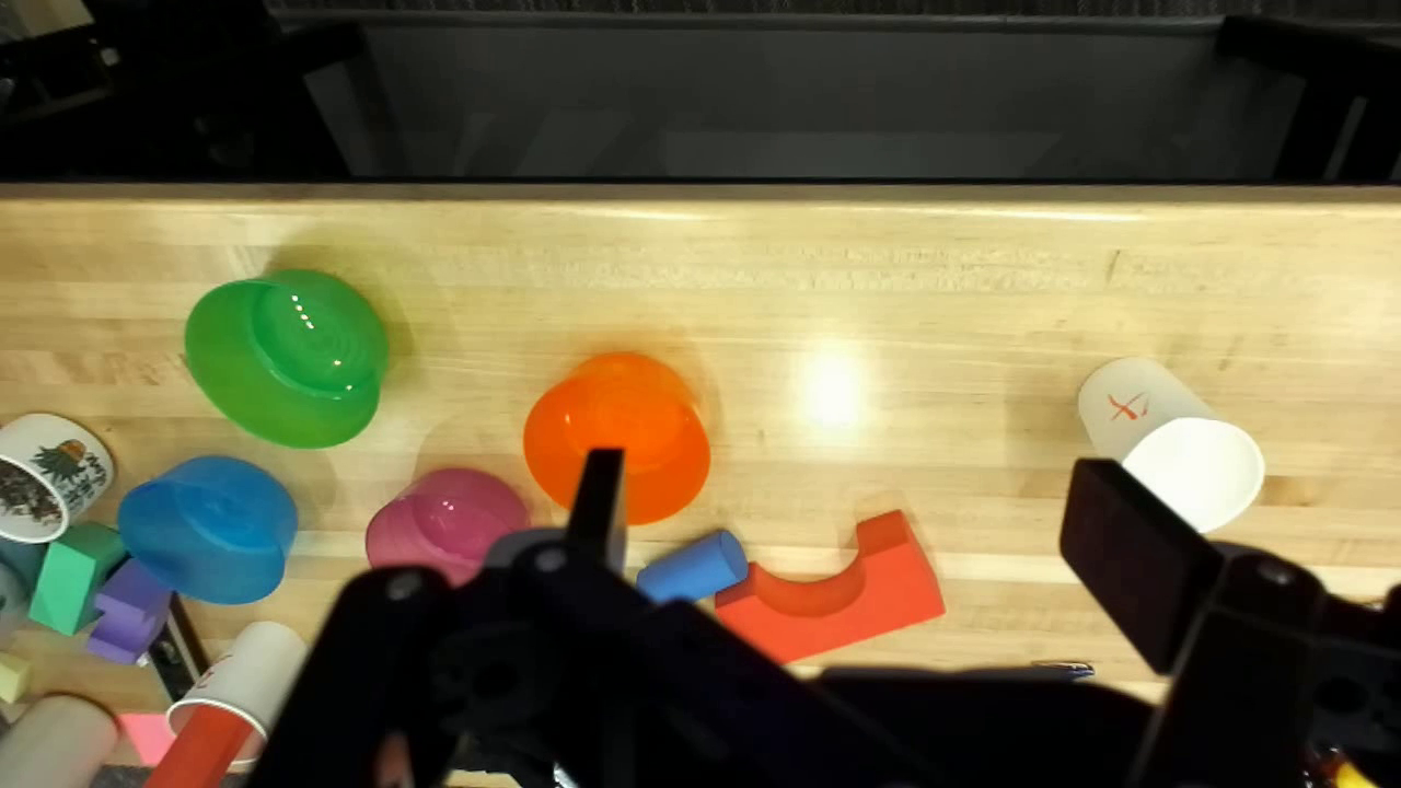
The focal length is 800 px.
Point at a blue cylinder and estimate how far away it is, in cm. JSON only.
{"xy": [692, 566], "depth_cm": 56.9}
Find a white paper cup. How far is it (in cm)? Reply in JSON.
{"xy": [1133, 405], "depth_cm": 45.3}
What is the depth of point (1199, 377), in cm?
50.1
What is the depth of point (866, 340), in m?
0.503
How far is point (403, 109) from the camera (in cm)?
140.0
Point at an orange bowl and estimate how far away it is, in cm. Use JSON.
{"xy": [623, 405], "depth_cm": 53.4}
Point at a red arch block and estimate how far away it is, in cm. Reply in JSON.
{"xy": [892, 595], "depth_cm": 56.2}
